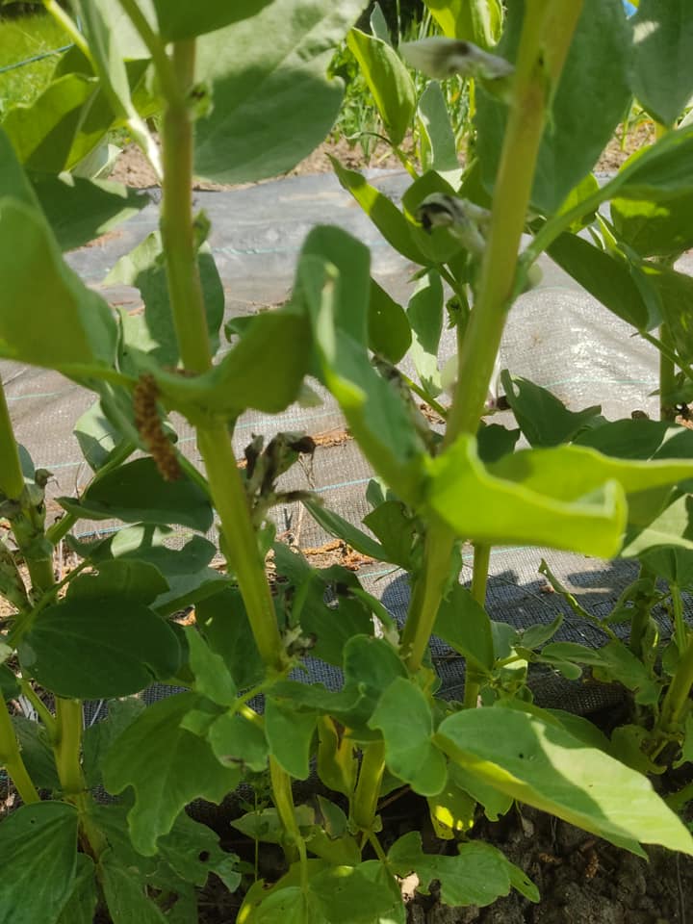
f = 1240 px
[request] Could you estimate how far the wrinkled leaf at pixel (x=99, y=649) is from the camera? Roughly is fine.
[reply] The depth is 0.64 m.
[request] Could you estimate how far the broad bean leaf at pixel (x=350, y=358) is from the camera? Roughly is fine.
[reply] The depth is 0.40 m.
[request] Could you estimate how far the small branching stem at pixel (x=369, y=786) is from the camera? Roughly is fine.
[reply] The depth is 0.70 m.
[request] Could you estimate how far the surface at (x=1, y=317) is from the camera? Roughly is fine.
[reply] The depth is 0.42 m.
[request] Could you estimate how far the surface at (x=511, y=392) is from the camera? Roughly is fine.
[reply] The depth is 0.67 m.
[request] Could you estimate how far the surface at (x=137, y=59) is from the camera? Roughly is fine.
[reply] The depth is 0.51 m.
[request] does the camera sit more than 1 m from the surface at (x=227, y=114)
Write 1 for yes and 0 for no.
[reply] 0
